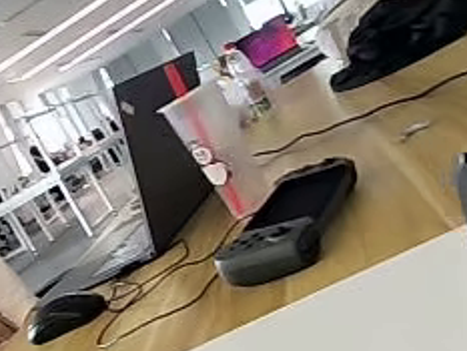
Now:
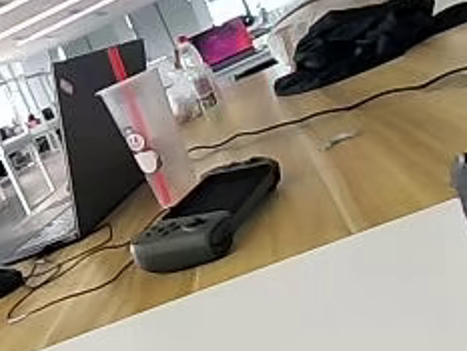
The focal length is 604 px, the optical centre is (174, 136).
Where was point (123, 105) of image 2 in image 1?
[185, 120]
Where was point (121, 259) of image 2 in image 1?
[203, 275]
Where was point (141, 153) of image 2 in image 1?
[208, 166]
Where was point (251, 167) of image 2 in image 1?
[327, 169]
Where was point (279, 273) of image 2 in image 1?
[378, 278]
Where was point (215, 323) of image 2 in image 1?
[319, 336]
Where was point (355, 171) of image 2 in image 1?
[438, 162]
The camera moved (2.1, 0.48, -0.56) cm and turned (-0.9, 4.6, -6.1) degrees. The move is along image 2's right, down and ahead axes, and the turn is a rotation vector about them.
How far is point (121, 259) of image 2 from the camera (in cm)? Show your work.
Match in image 1: (203, 275)
Lens distortion: small
With the camera's turn undone = (203, 275) rotated by (0.9, -4.6, 6.1) degrees = (140, 265)
Shift in x = 140 - 121 = 19 px
Pixels from centre = 140 - 174 = -34 px
Depth = (focal length * move right - pixels from centre * move ahead) / shift = (604 * 2.1 - (-34) * (-0.56)) / 19 = (1268.4 - 19.04) / 19 = 1249.36 / 19 = 65.8 cm
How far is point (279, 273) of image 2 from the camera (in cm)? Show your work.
Match in image 1: (378, 278)
Lens distortion: small
With the camera's turn undone = (378, 278) rotated by (0.9, -4.6, 6.1) degrees = (310, 283)
Shift in x = 310 - 279 = 31 px
Pixels from centre = 310 - 174 = 136 px
Depth = (focal length * move right - pixels from centre * move ahead) / shift = (604 * 2.1 - 136 * (-0.56)) / 31 = (1268.4 - (-76.16)) / 31 = 1344.56 / 31 = 43.4 cm
